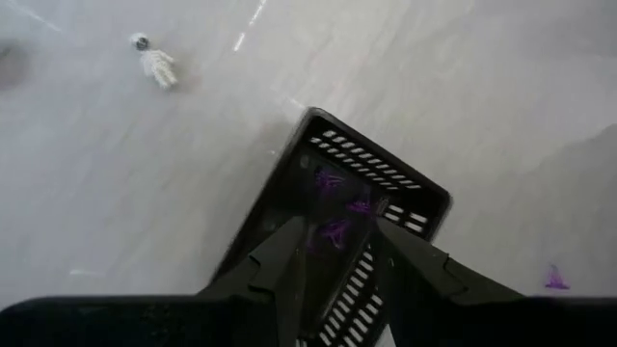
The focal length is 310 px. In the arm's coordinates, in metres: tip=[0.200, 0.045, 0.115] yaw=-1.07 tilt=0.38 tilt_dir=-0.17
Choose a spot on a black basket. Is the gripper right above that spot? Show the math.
Black basket: pixel (386, 158)
Where the gripper would land: (286, 194)
Gap right in the picture ≈ 0.053 m
Gap up in the picture ≈ 0.026 m
Picture right, in the arm's axes = (cos(yaw), sin(yaw)) = (cos(-1.07), sin(-1.07)) = (0.480, -0.877)
Picture up, in the arm's axes = (-sin(yaw), cos(yaw)) = (0.877, 0.480)
Move = gap right * picture right + gap up * picture up = 0.053 * (0.480, -0.877) + 0.026 * (0.877, 0.480) = (0.048, -0.034) m
Goal = tip + move = (0.200, 0.045) + (0.048, -0.034) = (0.248, 0.011) m
Distance to move = sqrt(0.048^2 + (-0.034)^2) = 0.059 m
Lined up (within 0.02 m)? 0.059 >= 0.02, so no
